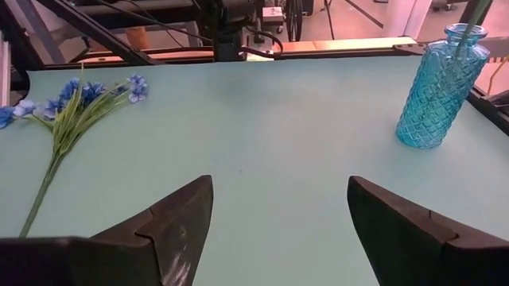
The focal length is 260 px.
Measured across, the vase comes to 0.054 meters.
The real-world length of the vase comes to approximately 0.119 meters.
The vase at pixel (451, 66) and the green stem at pixel (57, 157) sit about 0.464 meters from each other.
Judging by eye, the green stem at pixel (57, 157) is 0.328 meters from the camera.
